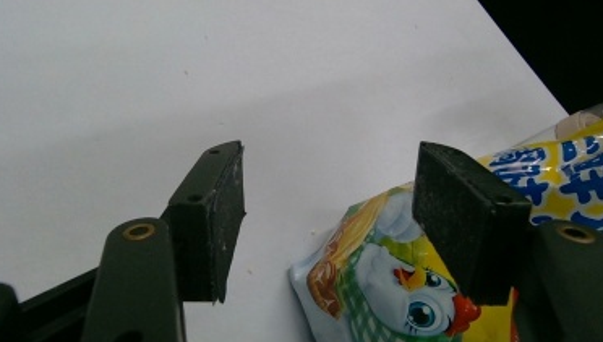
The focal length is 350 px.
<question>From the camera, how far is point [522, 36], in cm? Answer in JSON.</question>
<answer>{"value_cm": 71.0}</answer>
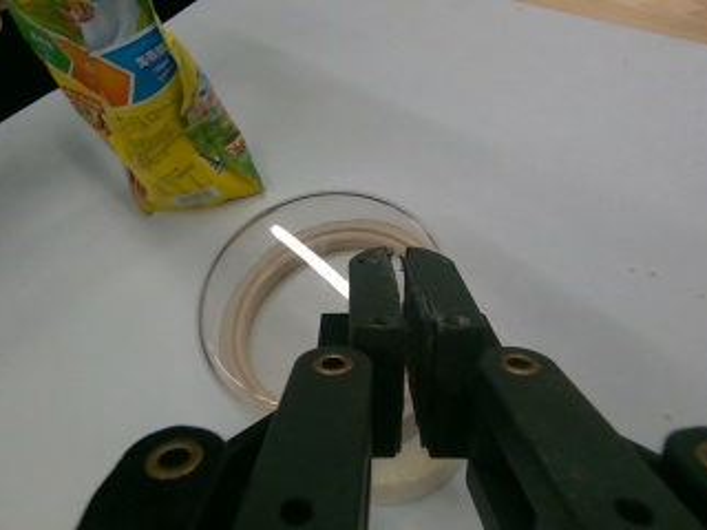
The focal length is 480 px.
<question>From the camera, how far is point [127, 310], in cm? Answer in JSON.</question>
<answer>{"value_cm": 30.1}</answer>
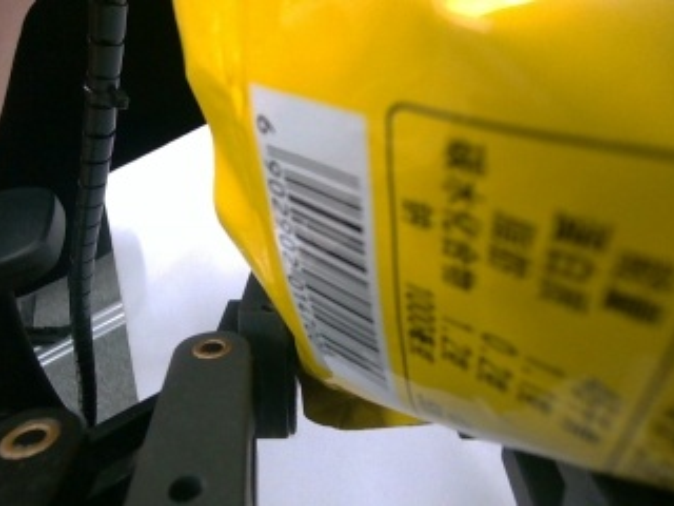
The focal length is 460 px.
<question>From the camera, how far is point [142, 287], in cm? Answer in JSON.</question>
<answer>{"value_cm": 29.0}</answer>
